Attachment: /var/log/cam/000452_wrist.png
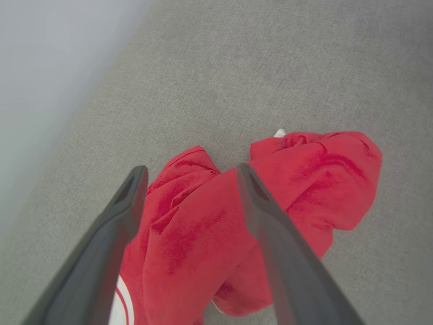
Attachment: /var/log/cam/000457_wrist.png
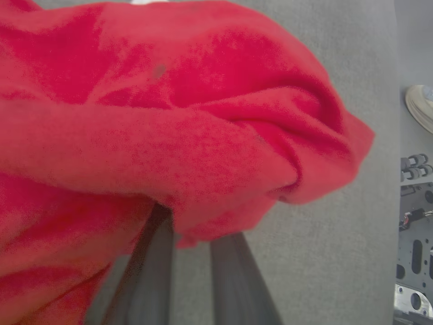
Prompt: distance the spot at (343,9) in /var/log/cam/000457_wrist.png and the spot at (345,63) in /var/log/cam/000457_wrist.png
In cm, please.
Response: 7.1 cm

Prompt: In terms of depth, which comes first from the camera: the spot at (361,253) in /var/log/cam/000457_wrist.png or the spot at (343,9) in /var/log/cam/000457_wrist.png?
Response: The spot at (361,253) in /var/log/cam/000457_wrist.png

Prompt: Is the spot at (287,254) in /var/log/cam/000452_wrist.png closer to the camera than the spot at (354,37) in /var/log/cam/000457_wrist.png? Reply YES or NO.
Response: YES

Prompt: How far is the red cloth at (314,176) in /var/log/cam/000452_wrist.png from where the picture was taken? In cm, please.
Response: 19.1 cm

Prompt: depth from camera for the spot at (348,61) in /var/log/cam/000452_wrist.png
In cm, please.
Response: 28.1 cm

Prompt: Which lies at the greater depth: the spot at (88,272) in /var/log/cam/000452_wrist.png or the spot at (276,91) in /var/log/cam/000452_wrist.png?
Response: The spot at (276,91) in /var/log/cam/000452_wrist.png

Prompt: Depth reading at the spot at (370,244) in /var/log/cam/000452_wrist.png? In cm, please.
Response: 23.2 cm

